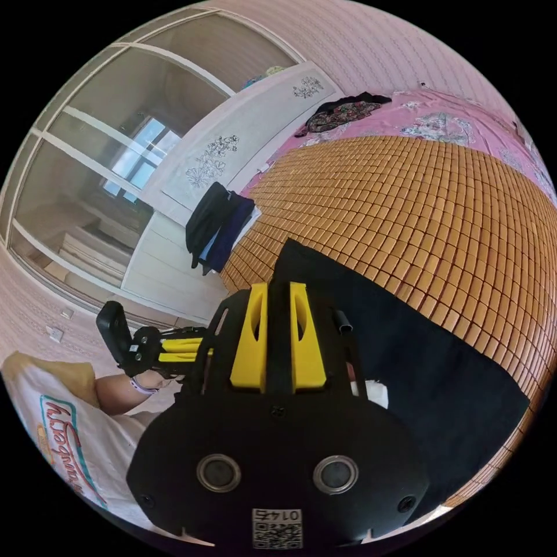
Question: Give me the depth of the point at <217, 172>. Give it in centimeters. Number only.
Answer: 85.1

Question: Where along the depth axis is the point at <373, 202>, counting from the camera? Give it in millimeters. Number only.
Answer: 336

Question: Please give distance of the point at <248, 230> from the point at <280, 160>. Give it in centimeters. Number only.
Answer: 52.1

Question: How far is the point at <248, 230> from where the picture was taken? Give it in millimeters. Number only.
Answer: 657

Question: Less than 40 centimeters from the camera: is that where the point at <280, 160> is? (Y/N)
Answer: N.

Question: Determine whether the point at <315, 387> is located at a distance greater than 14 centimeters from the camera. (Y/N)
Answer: N.

